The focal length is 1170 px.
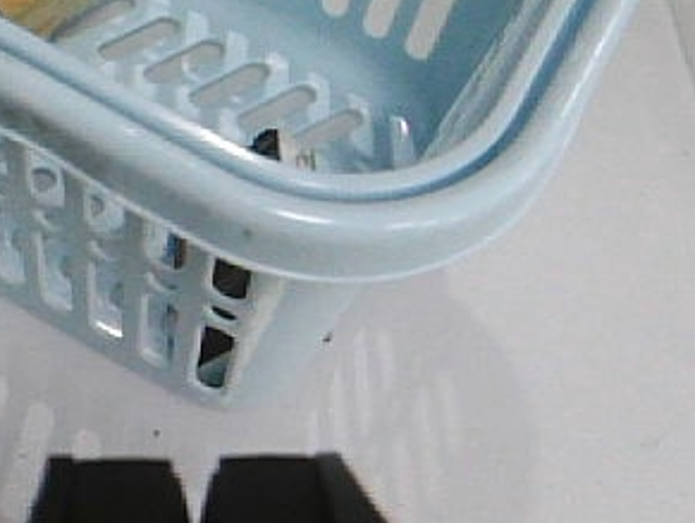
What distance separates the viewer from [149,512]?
0.10 m

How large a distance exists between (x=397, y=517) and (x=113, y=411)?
0.10 m

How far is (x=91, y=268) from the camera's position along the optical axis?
34.6 centimetres

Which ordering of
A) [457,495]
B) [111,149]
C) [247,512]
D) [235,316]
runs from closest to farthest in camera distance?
[247,512], [111,149], [235,316], [457,495]

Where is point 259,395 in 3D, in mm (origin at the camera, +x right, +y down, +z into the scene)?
(-29, 45, 394)

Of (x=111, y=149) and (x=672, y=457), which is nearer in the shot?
(x=111, y=149)

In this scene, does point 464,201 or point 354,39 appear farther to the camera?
point 354,39

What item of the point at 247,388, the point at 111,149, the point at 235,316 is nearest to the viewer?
the point at 111,149

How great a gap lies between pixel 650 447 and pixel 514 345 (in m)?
0.06

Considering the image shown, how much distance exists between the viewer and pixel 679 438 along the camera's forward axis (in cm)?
44.9

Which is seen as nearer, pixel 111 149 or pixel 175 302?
pixel 111 149

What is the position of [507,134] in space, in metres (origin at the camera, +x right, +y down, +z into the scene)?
(0.034, -0.027, 0.262)

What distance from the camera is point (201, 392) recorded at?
39.2 centimetres

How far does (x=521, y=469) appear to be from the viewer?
429 mm

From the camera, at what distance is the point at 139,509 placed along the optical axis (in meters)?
0.10

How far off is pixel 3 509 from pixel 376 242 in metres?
0.20

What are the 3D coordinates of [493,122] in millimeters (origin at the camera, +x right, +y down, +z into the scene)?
(31, -30, 263)

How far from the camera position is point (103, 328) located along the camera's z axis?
1.293 ft

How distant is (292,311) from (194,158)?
9.1cm

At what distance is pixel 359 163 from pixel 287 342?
14.2 centimetres

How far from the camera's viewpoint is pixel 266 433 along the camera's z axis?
0.41 m

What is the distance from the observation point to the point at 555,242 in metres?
0.48
